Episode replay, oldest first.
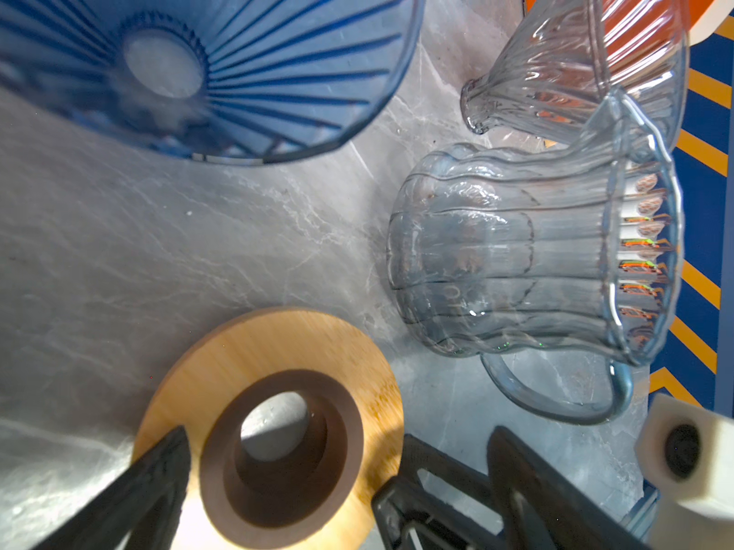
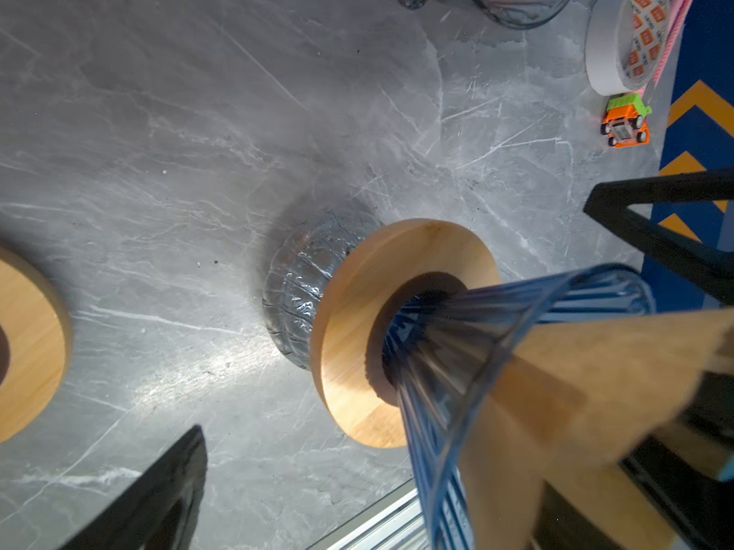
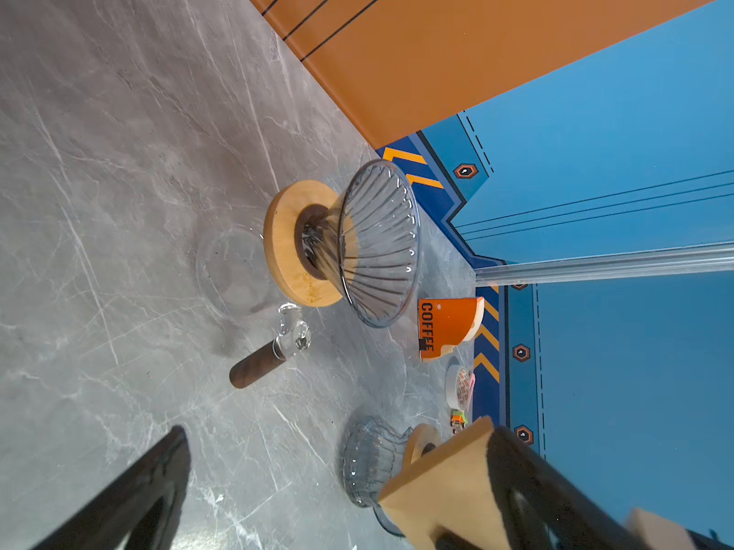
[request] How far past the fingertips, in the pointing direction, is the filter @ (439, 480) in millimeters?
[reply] 67
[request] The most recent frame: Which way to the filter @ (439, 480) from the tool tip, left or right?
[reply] right
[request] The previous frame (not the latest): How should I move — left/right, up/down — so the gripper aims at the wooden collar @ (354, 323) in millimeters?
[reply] right by 7 / up by 17
